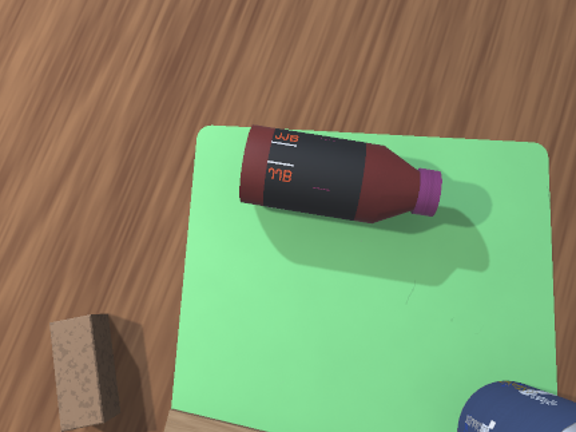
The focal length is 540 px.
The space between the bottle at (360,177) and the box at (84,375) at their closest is 4.4 inches.
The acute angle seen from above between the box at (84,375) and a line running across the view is 79 deg.
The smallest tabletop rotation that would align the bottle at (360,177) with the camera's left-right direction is 10 deg.
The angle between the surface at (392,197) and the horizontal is 40 deg.
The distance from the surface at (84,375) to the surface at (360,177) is 7.9 inches.
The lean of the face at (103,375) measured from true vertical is 1 deg.
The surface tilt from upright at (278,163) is 83 deg.
